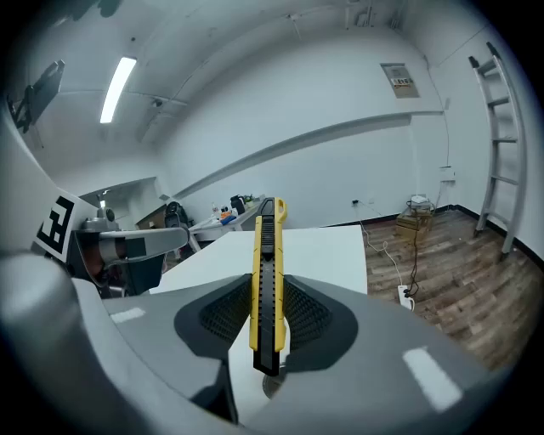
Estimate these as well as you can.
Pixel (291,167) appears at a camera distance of 5.7 ft.
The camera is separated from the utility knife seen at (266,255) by 0.4 ft.
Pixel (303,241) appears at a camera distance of 1.6 ft.
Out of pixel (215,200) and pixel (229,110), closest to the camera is pixel (229,110).
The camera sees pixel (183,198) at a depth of 9.4 ft.
